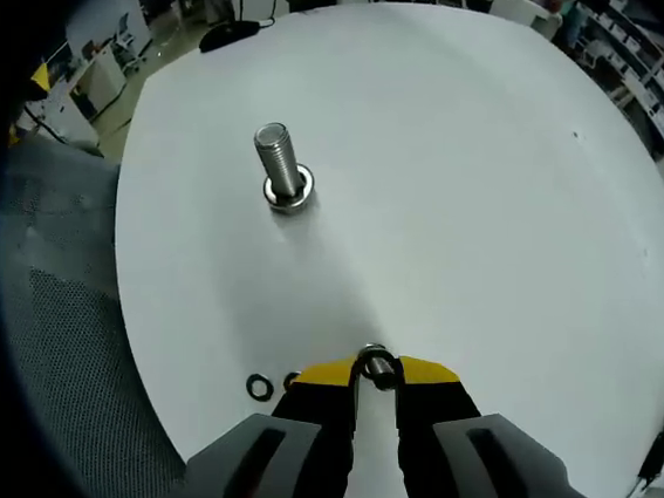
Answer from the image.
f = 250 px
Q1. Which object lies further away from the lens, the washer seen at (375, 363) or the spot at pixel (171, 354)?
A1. the spot at pixel (171, 354)

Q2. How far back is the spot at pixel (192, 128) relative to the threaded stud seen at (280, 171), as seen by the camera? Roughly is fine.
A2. about 8 cm

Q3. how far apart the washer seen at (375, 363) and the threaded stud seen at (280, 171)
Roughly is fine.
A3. about 12 cm

